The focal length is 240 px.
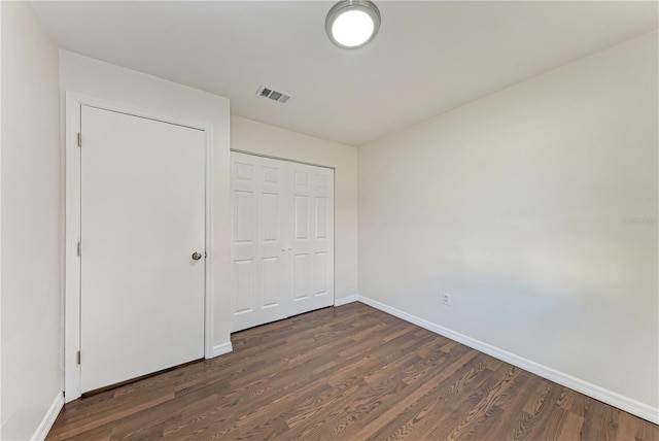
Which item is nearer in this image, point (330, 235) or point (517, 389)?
point (517, 389)

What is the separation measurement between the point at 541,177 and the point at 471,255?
855 mm

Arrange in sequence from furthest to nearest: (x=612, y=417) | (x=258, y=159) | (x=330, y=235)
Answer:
(x=330, y=235) → (x=258, y=159) → (x=612, y=417)

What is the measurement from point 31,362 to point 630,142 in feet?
12.2

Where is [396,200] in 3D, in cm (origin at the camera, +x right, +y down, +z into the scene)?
(85, -25, 304)

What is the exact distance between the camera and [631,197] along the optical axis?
1527 millimetres

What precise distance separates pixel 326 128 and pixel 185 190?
170 centimetres

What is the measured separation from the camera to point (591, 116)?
1669mm

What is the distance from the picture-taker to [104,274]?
1.71m

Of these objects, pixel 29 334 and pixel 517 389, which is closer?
pixel 29 334

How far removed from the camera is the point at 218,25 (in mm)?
1400

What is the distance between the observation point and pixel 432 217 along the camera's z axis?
2643mm

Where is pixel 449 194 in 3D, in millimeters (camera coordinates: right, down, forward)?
(1247, -273, 2490)

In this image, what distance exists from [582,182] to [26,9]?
3.49m

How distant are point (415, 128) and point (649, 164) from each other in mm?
1802

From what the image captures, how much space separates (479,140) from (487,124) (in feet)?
0.49

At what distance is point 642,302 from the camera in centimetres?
150

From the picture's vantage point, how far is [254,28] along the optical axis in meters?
1.42

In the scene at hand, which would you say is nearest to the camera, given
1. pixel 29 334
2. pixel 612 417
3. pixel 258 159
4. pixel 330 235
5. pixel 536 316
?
pixel 29 334

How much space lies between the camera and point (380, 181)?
327cm

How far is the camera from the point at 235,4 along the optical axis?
1.27 metres

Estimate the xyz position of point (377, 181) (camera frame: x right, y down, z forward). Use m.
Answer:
(0.66, -0.53, 3.31)

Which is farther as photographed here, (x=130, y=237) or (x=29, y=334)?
(x=130, y=237)
